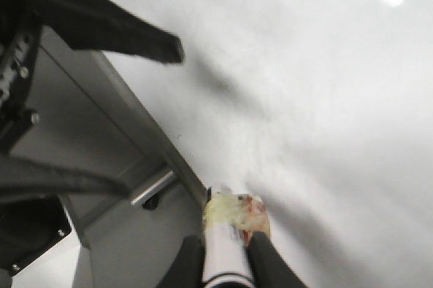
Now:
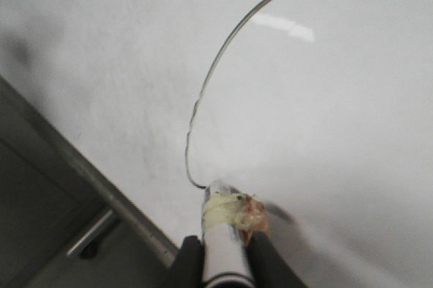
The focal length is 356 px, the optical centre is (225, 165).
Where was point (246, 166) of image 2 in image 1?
[367, 231]
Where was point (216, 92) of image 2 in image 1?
[346, 148]
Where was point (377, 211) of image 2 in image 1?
out of view
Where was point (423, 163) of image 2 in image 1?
out of view
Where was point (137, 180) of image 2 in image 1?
hidden
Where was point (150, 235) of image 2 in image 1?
hidden
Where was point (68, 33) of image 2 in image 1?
[183, 37]
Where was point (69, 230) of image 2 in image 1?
[135, 181]
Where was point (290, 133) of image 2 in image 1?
[432, 220]
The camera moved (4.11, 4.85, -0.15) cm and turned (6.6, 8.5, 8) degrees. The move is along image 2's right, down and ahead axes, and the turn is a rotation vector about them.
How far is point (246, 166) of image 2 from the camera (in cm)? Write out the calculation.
Same point in image 1: (367, 231)
Lens distortion: small
Corrected for the turn = (367, 231) rotated by (-6.6, -8.5, -8) degrees = (322, 254)
Disparity in y = 254 − 166 = 88 px
Pixels from centre = 254 − 165 = 89 px
Depth = (focal length × move down − pixels from centre × move ahead) ÷ disparity = (356 × 4.85 − 89 × (-0.15)) ÷ 88 = (1726.6 − (-13.35)) ÷ 88 = 1739.95 ÷ 88 = 19.8 cm
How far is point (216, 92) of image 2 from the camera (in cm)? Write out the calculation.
Same point in image 1: (346, 148)
Lens distortion: small
Corrected for the turn = (346, 148) rotated by (-6.6, -8.5, -8) degrees = (289, 176)
Disparity in y = 176 − 92 = 84 px
Pixels from centre = 176 − 165 = 11 px
Depth = (focal length × move down − pixels from centre × move ahead) ÷ disparity = (356 × 4.85 − 11 × (-0.15)) ÷ 84 = (1726.6 − (-1.65)) ÷ 84 = 1728.25 ÷ 84 = 20.6 cm
